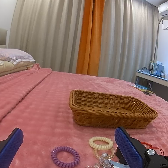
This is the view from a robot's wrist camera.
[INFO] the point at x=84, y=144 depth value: 22.8 centimeters
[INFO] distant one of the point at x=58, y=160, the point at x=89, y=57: the point at x=89, y=57
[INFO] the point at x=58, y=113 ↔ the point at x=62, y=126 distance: 7.9 centimeters
